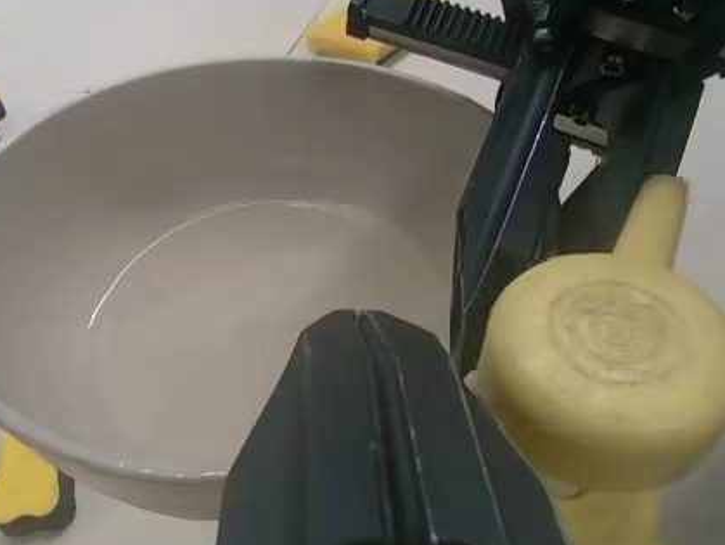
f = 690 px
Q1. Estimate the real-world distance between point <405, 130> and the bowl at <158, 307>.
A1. Approximately 8 centimetres.

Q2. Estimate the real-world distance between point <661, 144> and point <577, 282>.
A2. Approximately 6 centimetres.

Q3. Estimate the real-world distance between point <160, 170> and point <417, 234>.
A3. Approximately 8 centimetres.

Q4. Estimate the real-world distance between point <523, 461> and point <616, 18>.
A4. Approximately 9 centimetres.

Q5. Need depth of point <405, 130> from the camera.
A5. Approximately 19 centimetres.

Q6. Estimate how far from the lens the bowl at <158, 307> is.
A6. Approximately 18 centimetres.

